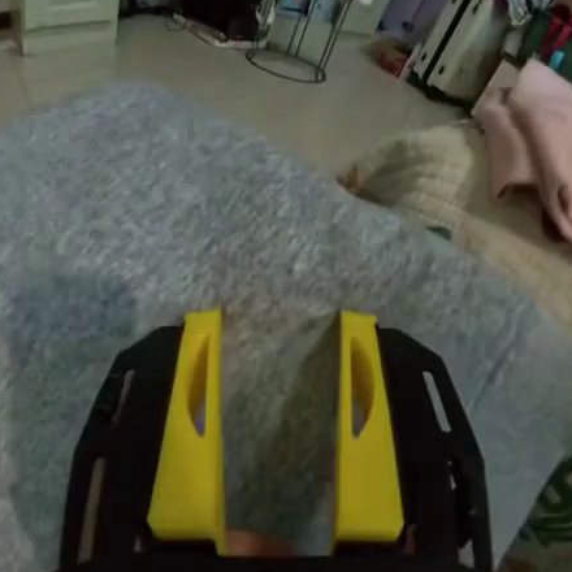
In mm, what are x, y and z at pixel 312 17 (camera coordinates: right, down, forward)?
(226, -2229, 2574)

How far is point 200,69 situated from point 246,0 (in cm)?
64.8

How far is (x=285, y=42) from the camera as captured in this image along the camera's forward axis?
7.893 feet

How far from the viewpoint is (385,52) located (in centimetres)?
290.6

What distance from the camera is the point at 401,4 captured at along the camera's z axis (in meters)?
2.967

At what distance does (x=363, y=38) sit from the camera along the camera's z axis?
2962 millimetres

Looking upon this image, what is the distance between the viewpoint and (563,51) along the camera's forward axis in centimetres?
187.9

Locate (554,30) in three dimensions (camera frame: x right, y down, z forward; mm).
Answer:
(1957, -1901, 1859)

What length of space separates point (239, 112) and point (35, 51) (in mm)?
1371

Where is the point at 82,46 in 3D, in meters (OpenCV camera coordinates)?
(-1.222, -1.478, 1.749)

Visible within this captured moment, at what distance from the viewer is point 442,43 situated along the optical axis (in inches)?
98.31

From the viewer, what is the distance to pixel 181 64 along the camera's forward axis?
1.862 meters

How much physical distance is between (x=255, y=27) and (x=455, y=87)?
1718mm

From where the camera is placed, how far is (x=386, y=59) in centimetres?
290.2

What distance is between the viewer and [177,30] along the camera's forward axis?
2.169 meters
